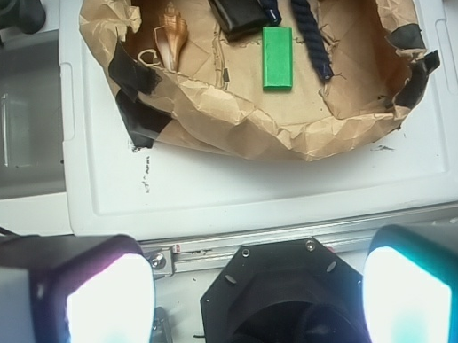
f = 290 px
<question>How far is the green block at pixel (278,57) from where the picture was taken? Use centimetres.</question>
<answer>Looks like 28.5 cm.</answer>
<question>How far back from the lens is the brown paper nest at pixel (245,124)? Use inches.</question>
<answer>Somewhere near 7.3 in.</answer>
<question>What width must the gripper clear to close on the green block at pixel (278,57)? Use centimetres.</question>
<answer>3.0 cm</answer>
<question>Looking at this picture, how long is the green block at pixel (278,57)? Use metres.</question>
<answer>0.063 m end to end.</answer>
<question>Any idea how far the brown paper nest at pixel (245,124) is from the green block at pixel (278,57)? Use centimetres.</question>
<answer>Around 12.8 cm, point to point.</answer>
